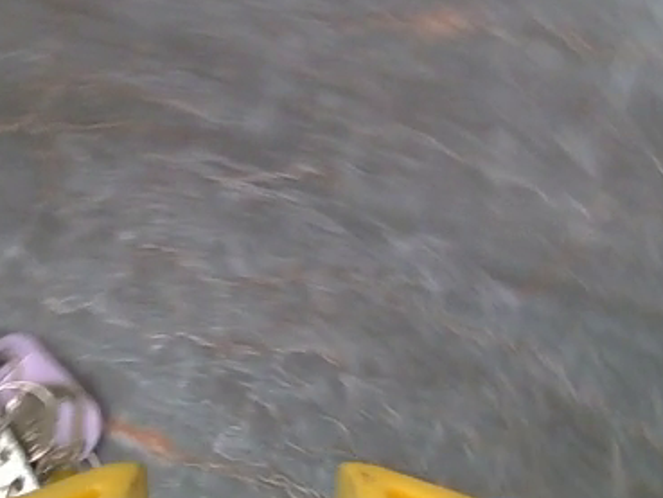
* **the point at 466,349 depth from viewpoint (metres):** 0.200
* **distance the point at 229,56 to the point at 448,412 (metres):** 0.144
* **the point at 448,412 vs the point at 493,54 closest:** point at 448,412
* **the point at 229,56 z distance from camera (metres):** 0.251
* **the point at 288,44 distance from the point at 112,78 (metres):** 0.067
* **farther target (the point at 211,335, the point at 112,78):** point at 112,78
